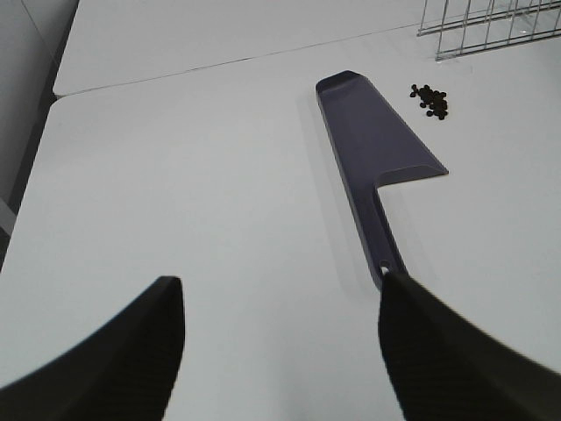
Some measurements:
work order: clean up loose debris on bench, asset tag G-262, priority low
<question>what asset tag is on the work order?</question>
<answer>G-262</answer>
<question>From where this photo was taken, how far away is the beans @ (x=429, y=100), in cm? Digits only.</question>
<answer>56.3</answer>
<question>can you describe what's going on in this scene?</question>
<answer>a dark dustpan-like tool lies on a white tabletop, with a little cluster of small dark pieces near its wide end. part of a wire rack shows at the top right, and two blurry dark gripper fingers poke in from the bottom.</answer>
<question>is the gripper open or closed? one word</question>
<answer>open</answer>
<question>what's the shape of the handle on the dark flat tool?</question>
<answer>long, narrow and straight</answer>
